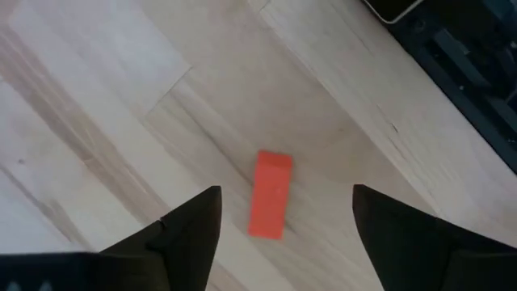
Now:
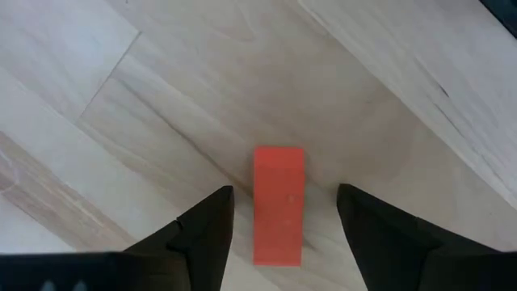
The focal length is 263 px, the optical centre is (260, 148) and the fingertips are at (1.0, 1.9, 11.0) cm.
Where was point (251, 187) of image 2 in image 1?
[252, 179]
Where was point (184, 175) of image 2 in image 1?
[208, 166]
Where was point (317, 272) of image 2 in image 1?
[291, 246]
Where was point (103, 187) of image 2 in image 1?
[152, 166]
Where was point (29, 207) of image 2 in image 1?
[100, 174]
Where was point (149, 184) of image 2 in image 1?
[184, 168]
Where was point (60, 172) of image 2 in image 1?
[124, 152]
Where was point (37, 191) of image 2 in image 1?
[107, 163]
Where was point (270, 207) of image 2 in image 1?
[262, 194]
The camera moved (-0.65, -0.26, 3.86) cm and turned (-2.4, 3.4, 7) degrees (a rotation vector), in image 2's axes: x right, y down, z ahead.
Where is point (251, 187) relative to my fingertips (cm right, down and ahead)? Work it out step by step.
Match in image 1: (252, 179)
Lens distortion: small, but there's too little parallax to triangulate reliably
Depth by eye: about 9.0 cm
Right of the camera = (x - centre x) * depth / focal length = (251 - 260) * 9.0 / 263 = -0.3 cm
Down from the camera = (y - centre y) * depth / focal length = (187 - 148) * 9.0 / 263 = 1.3 cm
From the fingertips = (right, down, depth) - fingertips = (-0.3, 1.3, 9.0) - (1.0, 1.9, 11.0) = (-1.3, -0.6, -2.0) cm
Between the fingers? maybe
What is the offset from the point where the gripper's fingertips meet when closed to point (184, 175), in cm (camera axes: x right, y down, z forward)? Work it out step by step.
Match in image 1: (208, 166)
Lens distortion: small
Without the rotation = (208, 166) rotated by (2.4, -3.4, -7) degrees = (194, 162)
Disparity in y = 162 - 175 = -13 px
Pixels from centre = 162 - 148 = 14 px
Depth = (focal length * move down - pixels from centre * move ahead) / disparity = (263 * (-0.26) - 14 * 3.86) / (-13) = (-68.38 - 54.04) / (-13) = -122.42 / (-13) = 9.4 cm
Right of the camera = (x - centre x) * depth / focal length = (184 - 260) * 9.4 / 263 = -2.7 cm
Down from the camera = (y - centre y) * depth / focal length = (175 - 148) * 9.4 / 263 = 1.0 cm
From the fingertips = (right, down, depth) - fingertips = (-2.7, 1.0, 9.4) - (1.0, 1.9, 11.0) = (-3.7, -0.9, -1.6) cm
Between the fingers? maybe
